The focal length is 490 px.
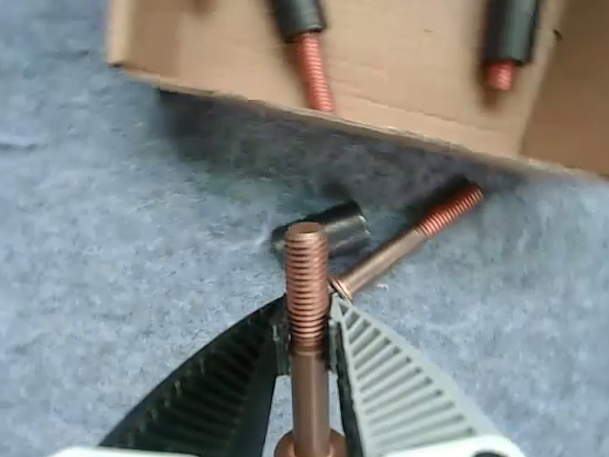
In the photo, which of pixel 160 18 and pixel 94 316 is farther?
pixel 94 316

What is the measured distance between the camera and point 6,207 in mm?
190

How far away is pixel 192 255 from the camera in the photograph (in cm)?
19.5

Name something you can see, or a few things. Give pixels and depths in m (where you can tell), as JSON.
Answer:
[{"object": "spare bolt", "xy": [406, 241], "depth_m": 0.189}, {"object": "spare sleeve", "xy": [324, 229]}, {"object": "copper-coloured bolt", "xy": [309, 361], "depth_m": 0.117}]

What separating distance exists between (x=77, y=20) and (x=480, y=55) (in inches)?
5.76

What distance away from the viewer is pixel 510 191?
19.6 centimetres

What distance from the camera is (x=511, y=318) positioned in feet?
0.67

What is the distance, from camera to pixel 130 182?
0.622 feet

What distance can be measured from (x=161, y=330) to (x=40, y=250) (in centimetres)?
5.5

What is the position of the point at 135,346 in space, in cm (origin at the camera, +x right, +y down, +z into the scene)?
(-6.8, 4.8, 20.0)

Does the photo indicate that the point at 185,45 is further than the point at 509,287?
No

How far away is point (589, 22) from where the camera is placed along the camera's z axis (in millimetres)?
166

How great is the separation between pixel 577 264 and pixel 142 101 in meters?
0.18

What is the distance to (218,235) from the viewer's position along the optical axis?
194 millimetres

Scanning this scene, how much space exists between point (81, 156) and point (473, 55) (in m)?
0.15

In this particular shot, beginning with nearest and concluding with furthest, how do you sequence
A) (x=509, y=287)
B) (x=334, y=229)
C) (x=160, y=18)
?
(x=160, y=18) < (x=334, y=229) < (x=509, y=287)

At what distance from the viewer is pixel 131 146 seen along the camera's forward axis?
7.39 inches

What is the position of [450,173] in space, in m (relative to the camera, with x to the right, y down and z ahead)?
(0.057, -0.022, 0.194)
